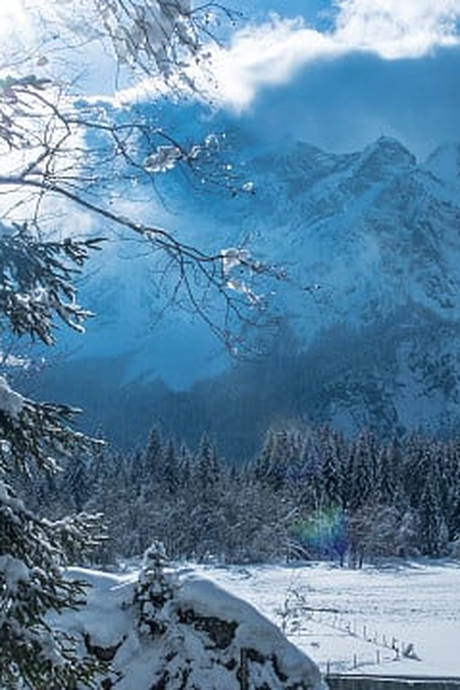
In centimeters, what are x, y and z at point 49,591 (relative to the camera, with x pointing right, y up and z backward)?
(-108, -147, -585)

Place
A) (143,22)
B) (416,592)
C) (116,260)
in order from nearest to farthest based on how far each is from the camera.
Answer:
(143,22) < (116,260) < (416,592)

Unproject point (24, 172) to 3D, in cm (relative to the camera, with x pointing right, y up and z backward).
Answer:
(-123, 102, -606)

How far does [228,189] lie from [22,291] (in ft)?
5.28

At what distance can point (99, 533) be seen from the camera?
6891 millimetres

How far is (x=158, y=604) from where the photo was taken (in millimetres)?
31342

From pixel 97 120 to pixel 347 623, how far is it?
2115 inches

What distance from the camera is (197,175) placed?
5.72 meters

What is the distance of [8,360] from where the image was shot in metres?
7.16

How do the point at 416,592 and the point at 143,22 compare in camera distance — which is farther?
the point at 416,592

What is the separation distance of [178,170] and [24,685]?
3.34m

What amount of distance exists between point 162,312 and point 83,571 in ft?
86.5

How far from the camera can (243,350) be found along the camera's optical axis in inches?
231

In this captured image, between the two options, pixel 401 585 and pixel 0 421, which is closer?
pixel 0 421

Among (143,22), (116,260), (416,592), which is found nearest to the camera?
(143,22)

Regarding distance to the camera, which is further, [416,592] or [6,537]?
[416,592]

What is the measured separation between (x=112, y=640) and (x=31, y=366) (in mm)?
24685

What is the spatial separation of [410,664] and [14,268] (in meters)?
42.6

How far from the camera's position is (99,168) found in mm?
5813

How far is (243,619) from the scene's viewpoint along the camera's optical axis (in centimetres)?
3213

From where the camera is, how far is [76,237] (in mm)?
6328

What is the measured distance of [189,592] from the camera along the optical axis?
104 ft

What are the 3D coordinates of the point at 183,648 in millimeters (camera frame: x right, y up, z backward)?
(-1467, -9671, -30895)
